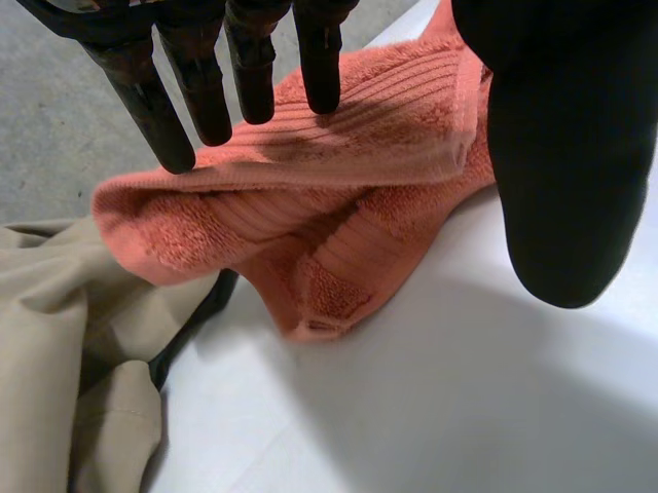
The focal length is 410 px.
Input: How far does the beige garment at (62,350) lie from the point of view of this shot in mm? Format: JSON
Output: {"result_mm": 170}
Input: Any idea how far the beige garment at (62,350) is from the spot at (105,135) in mm? Format: JSON
Output: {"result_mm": 494}
Input: Looking at this photo, what's the depth of the spot at (191,383) in mm? Format: JSON
Output: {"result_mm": 216}
Input: How far is the spot at (202,391) from where the picture was taken in mm? Format: JSON
Output: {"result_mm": 207}
